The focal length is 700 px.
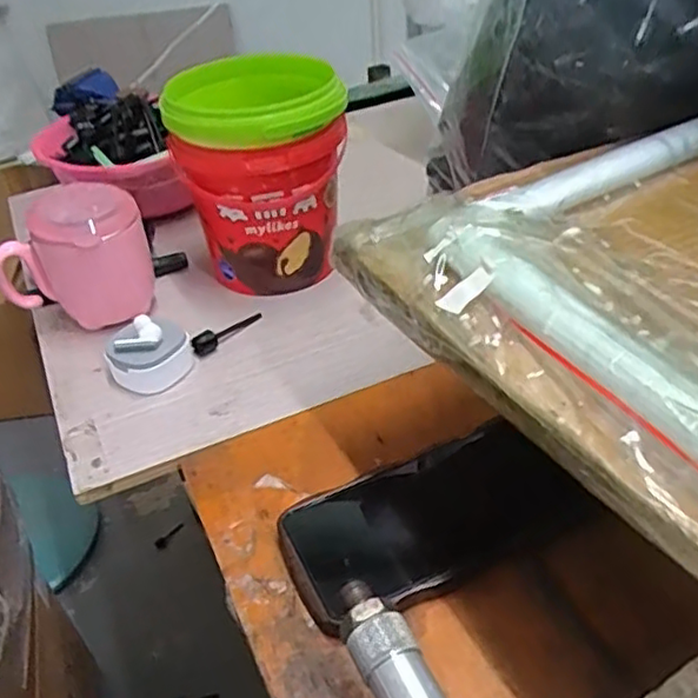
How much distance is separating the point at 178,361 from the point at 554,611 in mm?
292

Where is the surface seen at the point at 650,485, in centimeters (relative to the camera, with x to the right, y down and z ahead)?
(9.1, 4.2, 21.2)

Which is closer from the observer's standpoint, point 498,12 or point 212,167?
point 498,12

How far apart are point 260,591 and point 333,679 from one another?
0.200 feet

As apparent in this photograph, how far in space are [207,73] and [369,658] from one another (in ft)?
1.552

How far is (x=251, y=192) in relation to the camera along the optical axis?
1.676 ft

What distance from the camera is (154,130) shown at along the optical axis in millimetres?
664

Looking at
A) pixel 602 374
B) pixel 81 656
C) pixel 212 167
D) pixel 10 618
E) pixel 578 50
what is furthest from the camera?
pixel 81 656

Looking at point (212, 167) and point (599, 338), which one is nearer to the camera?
point (599, 338)

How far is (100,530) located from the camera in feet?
4.320

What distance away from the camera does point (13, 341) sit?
1465 mm

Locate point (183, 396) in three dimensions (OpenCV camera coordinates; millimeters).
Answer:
(-116, 33, 483)

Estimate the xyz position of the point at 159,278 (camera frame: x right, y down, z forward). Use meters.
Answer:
(-0.166, -0.062, 0.607)

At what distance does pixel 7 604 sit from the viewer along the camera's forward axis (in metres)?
0.663

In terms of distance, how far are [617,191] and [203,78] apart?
348mm

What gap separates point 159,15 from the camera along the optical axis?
163.1 cm

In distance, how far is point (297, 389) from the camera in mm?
478

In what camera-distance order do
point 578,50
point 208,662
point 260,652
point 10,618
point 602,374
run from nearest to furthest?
point 602,374, point 260,652, point 578,50, point 10,618, point 208,662

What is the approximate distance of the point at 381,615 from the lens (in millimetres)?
254

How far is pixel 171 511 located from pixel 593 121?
111.5 centimetres

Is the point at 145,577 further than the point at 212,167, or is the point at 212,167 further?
the point at 145,577

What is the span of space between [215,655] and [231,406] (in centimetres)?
77.5

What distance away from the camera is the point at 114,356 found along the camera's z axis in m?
0.481
